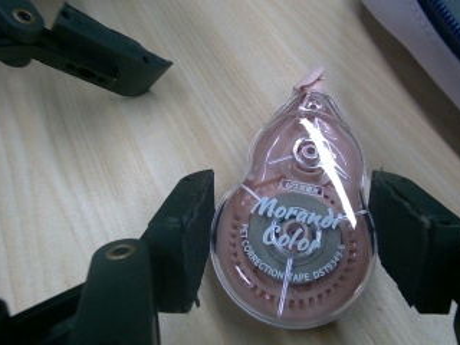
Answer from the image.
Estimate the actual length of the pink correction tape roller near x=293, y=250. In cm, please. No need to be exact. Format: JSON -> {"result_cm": 6}
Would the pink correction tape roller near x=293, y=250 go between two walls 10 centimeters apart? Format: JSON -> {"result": true}
